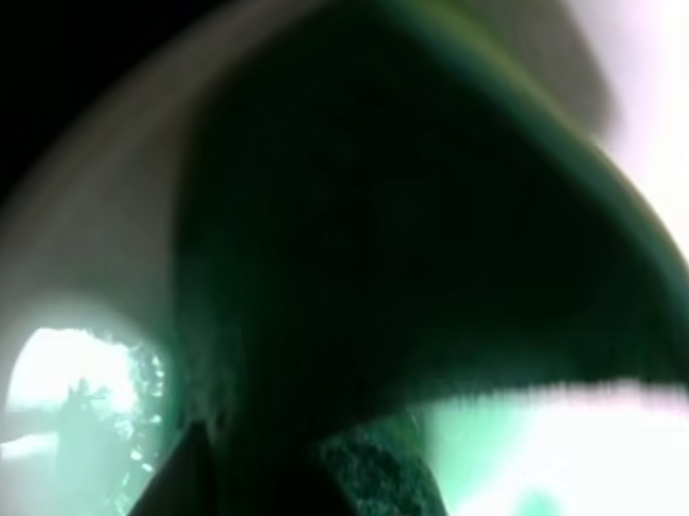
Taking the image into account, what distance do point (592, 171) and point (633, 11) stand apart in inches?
1.02

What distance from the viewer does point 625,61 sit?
0.110 metres

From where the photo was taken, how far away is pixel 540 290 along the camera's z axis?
12.5 centimetres

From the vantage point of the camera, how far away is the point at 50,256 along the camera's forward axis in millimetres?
95

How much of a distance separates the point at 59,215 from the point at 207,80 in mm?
29

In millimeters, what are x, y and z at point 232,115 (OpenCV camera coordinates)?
(-16, -21, 95)

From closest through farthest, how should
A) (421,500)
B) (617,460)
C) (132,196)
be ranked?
1. (132,196)
2. (421,500)
3. (617,460)

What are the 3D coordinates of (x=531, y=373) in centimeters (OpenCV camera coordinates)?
(3.3, 2.1, 13.1)

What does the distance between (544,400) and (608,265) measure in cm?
2.8

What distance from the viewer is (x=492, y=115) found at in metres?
0.108

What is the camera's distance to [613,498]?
0.495 ft

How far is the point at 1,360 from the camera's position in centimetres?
9.9

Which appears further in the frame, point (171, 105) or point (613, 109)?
point (613, 109)

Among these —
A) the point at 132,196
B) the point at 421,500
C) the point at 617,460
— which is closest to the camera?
the point at 132,196

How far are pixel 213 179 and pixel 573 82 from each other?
58 millimetres

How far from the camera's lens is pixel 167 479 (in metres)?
0.074

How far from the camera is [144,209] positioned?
3.84 inches

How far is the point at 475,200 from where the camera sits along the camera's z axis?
0.114m

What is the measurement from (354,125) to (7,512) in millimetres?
87

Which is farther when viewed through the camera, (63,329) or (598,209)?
(598,209)

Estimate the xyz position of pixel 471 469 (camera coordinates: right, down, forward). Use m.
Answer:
(0.024, 0.040, 0.137)

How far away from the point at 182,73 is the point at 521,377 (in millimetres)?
82

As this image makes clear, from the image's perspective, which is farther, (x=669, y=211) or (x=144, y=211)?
(x=669, y=211)
